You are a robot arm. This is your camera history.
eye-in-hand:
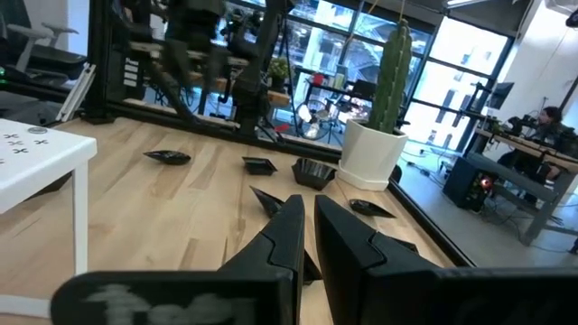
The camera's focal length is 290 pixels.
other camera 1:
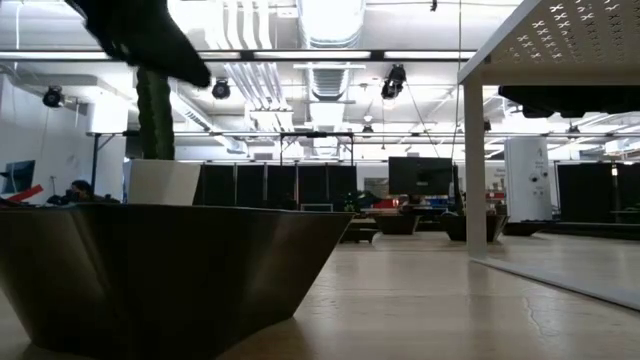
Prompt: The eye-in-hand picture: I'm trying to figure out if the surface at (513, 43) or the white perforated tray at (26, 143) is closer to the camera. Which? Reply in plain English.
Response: The white perforated tray at (26, 143) is closer.

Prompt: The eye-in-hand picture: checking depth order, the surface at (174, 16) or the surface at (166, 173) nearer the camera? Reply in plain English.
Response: The nearer one is the surface at (174, 16).

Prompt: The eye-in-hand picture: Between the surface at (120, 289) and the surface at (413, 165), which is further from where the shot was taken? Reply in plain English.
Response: The surface at (413, 165) is the farther one.

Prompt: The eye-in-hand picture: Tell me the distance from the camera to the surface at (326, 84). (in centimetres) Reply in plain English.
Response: 407.6 centimetres.

